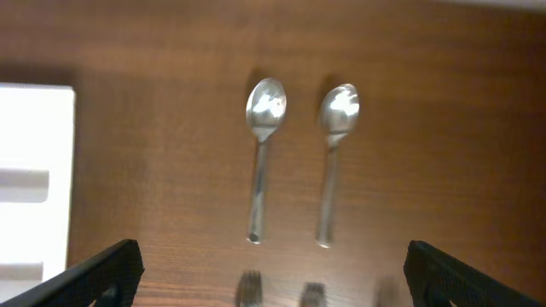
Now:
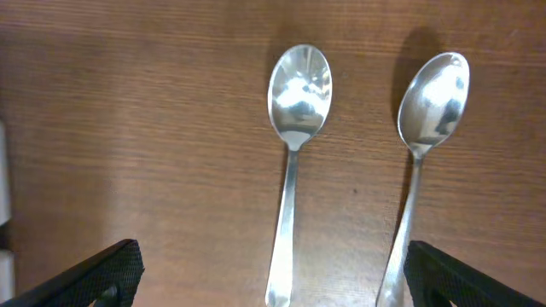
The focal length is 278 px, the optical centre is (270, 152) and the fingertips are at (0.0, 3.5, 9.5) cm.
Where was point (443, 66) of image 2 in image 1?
[341, 92]
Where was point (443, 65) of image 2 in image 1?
[341, 90]
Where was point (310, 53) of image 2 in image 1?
[273, 82]
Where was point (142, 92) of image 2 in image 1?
[169, 107]
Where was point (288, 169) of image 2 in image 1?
[259, 152]
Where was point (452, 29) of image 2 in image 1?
[346, 75]
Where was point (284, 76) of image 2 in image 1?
[259, 94]
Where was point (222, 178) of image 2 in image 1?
[218, 158]
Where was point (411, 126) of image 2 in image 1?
[325, 125]
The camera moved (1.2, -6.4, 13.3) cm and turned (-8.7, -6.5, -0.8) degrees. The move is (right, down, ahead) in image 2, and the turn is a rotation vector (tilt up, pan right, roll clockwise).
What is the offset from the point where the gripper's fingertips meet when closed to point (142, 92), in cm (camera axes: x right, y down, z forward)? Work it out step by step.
In image 1: (169, 107)
Lens distortion: small
Without the rotation = (169, 107) rotated by (8.7, 6.5, 0.8) degrees = (201, 63)
Disparity in x = 201 - 142 = 59 px
Pixels from centre = 201 - 270 = -69 px
Depth = (focal length · move right - pixels from centre · move ahead) / disparity = (278 · 1.2 - (-69) · 13.3) / 59 = (333.6 - (-917.7)) / 59 = 1251.3 / 59 = 21.2 cm
Right of the camera = (x - centre x) · depth / focal length = (142 - 270) · 21.2 / 278 = -9.8 cm
Down from the camera = (y - centre y) · depth / focal length = (92 - 152) · 21.2 / 278 = -4.6 cm
Offset = (right, down, depth) - fingertips = (-9.8, -4.6, 21.2) - (0.0, 3.5, 9.5) = (-9.8, -8.1, 11.7) cm
Is that point where the fingertips would close? no
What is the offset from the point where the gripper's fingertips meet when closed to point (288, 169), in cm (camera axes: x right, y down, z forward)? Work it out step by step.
In image 1: (259, 152)
Lens distortion: small
Without the rotation = (259, 152) rotated by (8.7, 6.5, 0.8) degrees = (291, 109)
Disparity in y = 109 - 169 = -60 px
Pixels from centre = 109 - 152 = -43 px
Depth = (focal length · move down - pixels from centre · move ahead) / disparity = (278 · (-6.4) - (-43) · 13.3) / (-60) = (-1779.2 - (-571.9)) / (-60) = -1207.3 / (-60) = 20.1 cm
Right of the camera = (x - centre x) · depth / focal length = (288 - 270) · 20.1 / 278 = 1.3 cm
Down from the camera = (y - centre y) · depth / focal length = (169 - 152) · 20.1 / 278 = 1.2 cm
Offset = (right, down, depth) - fingertips = (1.3, 1.2, 20.1) - (0.0, 3.5, 9.5) = (1.3, -2.3, 10.6) cm
Is that point where the fingertips would close? no
